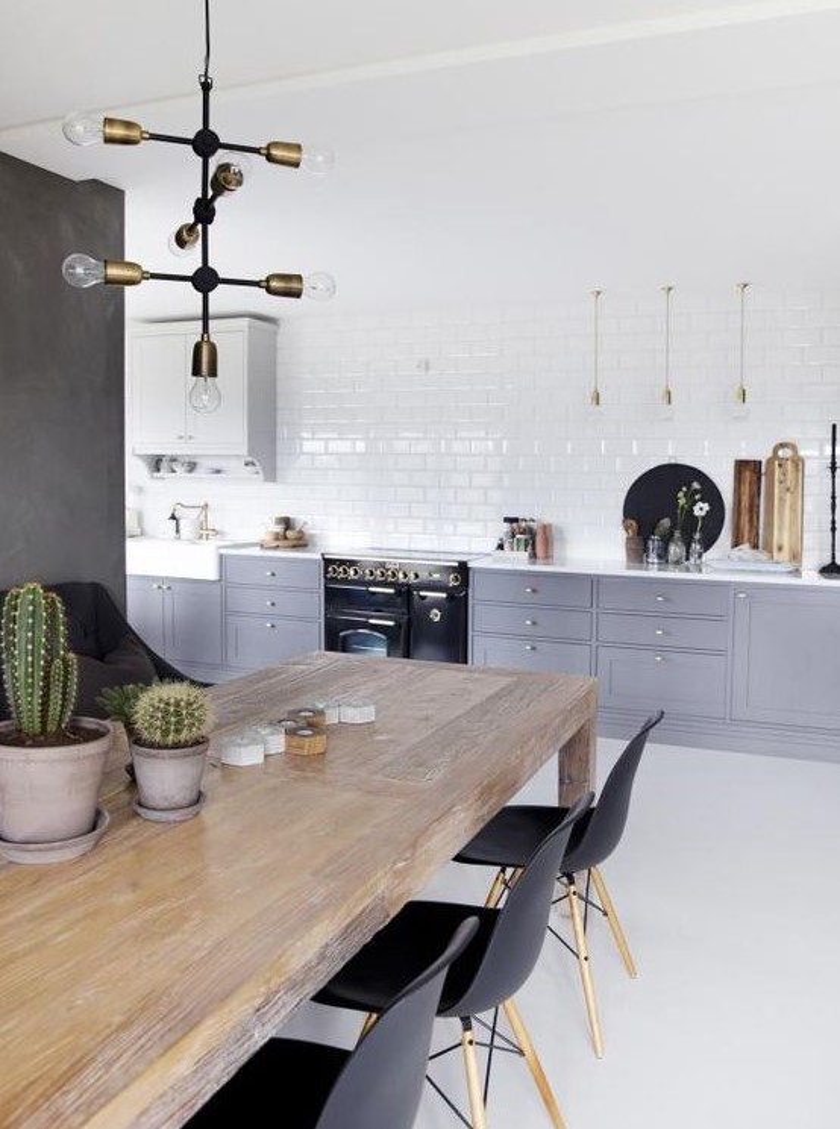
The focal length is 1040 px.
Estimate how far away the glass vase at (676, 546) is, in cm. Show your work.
Edge pixels: (676, 529), (676, 568)
True span ≈ 24.5 cm
Span in the image = 568 − 529 = 39 px
Depth = focal length × true span ÷ span in the image = 1040 × 24.5 ÷ 39 = 653.3 cm
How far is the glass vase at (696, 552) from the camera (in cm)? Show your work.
Edge pixels: (698, 533), (694, 571)
True span ≈ 23.7 cm
Span in the image = √((698 − 694)² + (571 − 533)²) = 38 px
Depth = focal length × true span ÷ span in the image = 1040 × 23.7 ÷ 38 = 648.6 cm
